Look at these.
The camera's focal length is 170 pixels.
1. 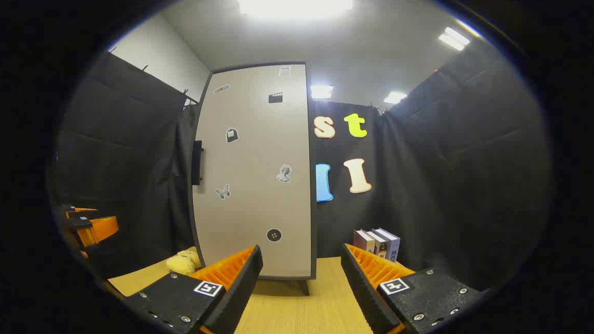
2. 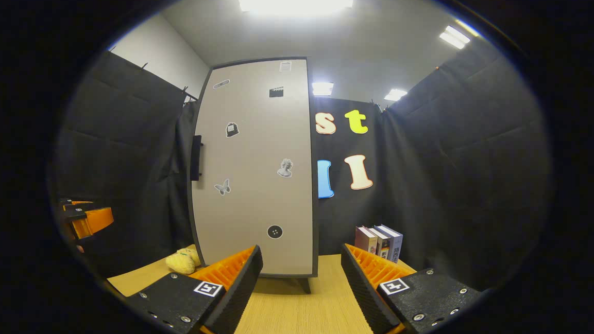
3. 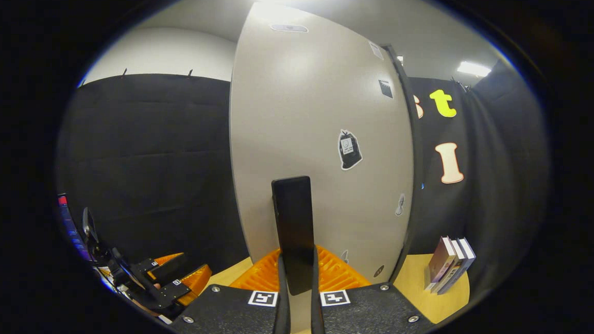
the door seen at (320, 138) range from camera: 0.154 metres.
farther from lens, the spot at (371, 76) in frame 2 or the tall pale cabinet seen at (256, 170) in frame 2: The spot at (371, 76) in frame 2.
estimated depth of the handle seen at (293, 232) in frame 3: 0.116 metres.
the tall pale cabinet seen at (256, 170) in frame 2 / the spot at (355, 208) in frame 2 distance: 0.982 metres.
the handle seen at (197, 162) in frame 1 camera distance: 0.436 metres.
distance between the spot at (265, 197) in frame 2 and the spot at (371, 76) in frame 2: 2.797 metres.
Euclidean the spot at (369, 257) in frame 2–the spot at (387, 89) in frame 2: 3.235 metres.
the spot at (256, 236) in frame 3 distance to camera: 0.123 metres.
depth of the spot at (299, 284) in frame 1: 0.503 metres.
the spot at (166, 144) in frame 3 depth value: 0.617 metres.
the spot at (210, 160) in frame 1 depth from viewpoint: 0.454 metres.
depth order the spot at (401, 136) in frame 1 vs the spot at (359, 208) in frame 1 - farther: The spot at (359, 208) in frame 1.
